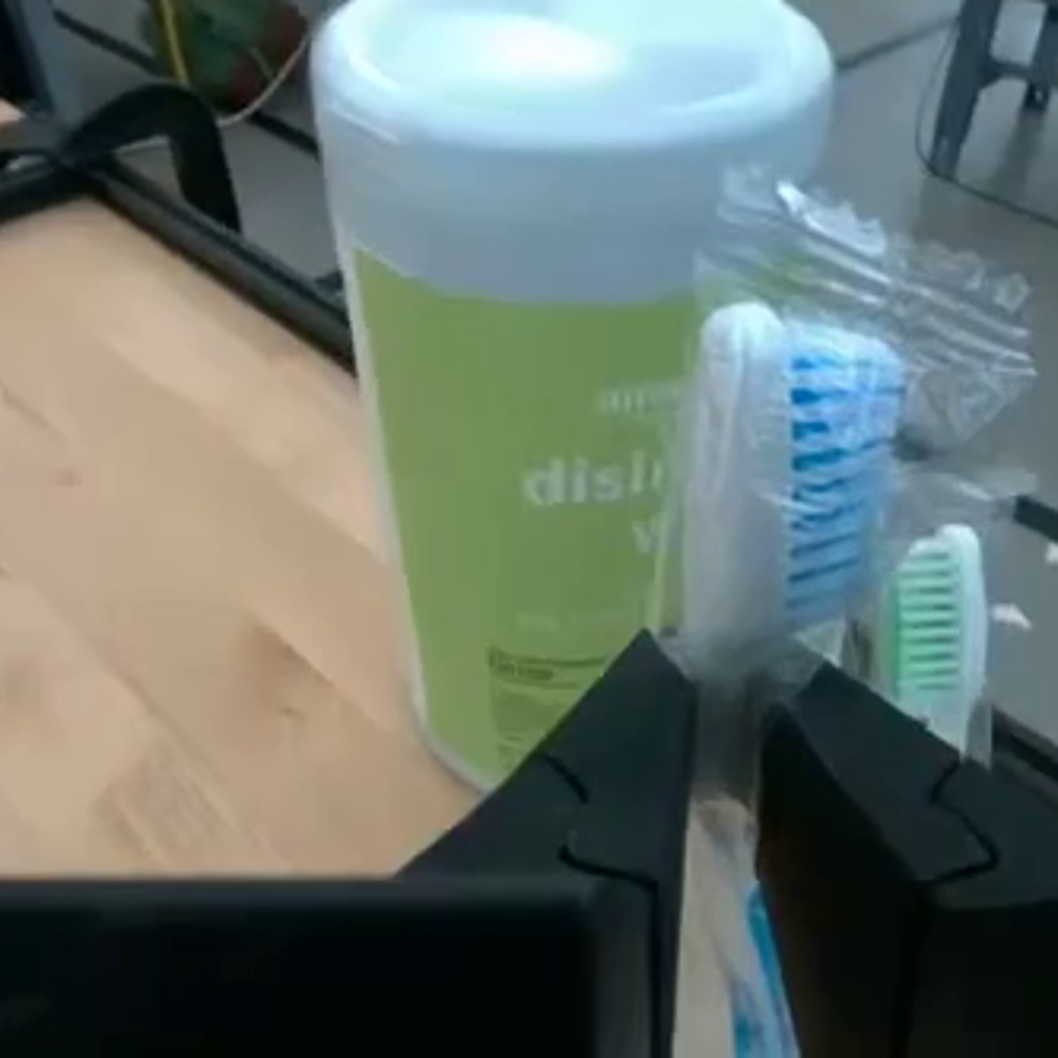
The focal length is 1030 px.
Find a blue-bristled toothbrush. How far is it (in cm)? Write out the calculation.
Location: (799, 389)
Opposite edges: (688, 478), (880, 507)
Apparent size = √((880 - 688)² + (507 - 478)²) = 194 px
Real size ≈ 1.8 cm
Depth = focal length · real size / apparent size = 1030 · 1.8 / 194 = 9.6 cm
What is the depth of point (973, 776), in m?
0.071
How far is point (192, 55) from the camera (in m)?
2.651
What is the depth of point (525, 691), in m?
0.265
